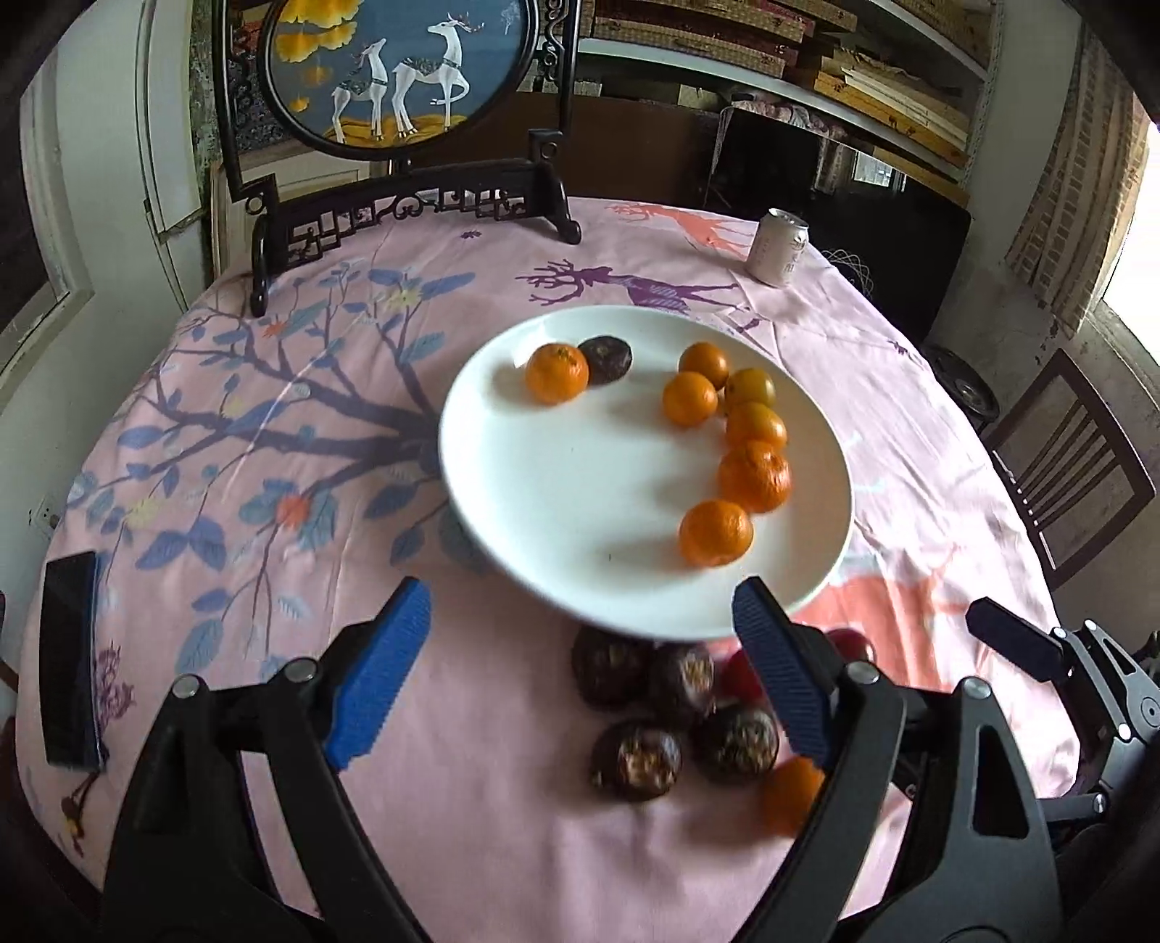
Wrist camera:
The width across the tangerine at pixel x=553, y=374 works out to 4.0 cm.
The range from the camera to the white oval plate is 25.2 cm.
